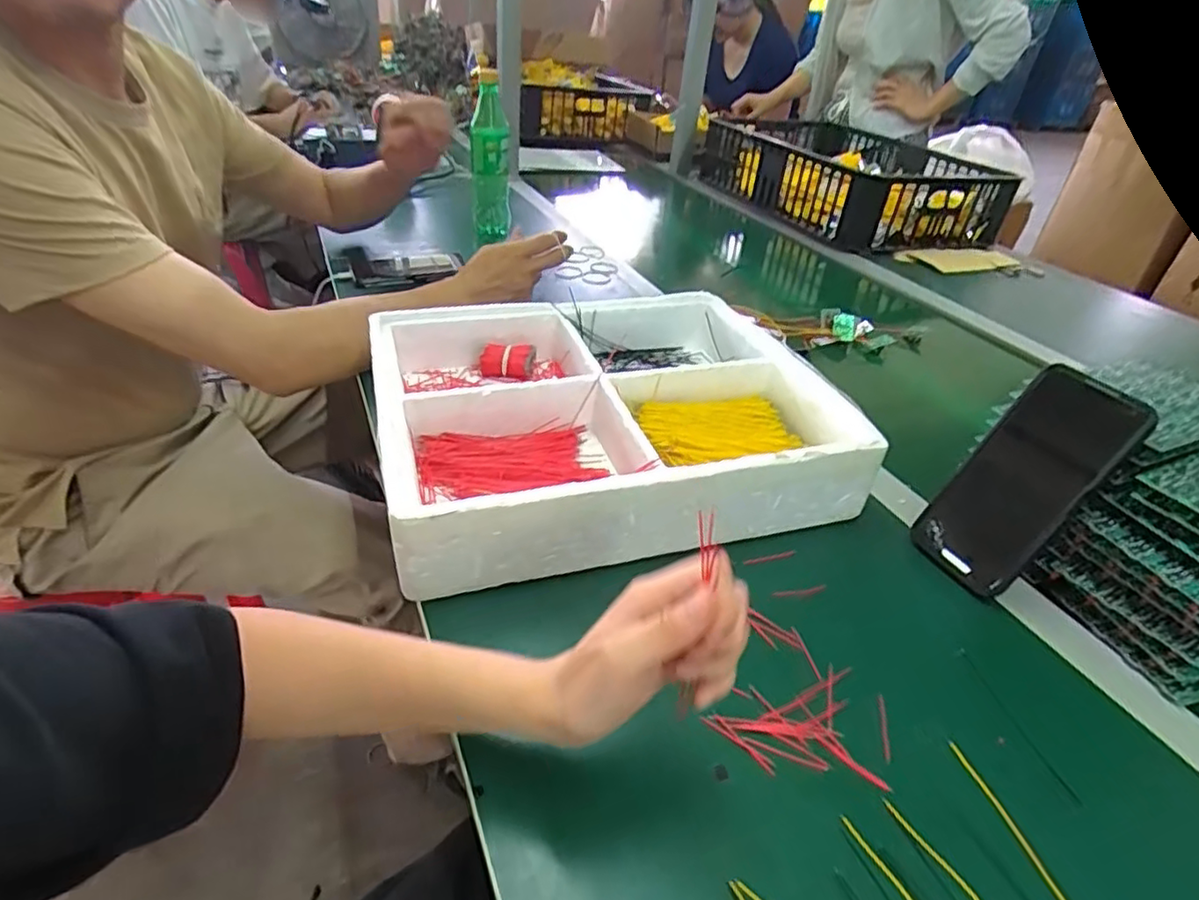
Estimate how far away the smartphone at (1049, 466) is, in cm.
47.4
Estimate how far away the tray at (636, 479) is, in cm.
58.6
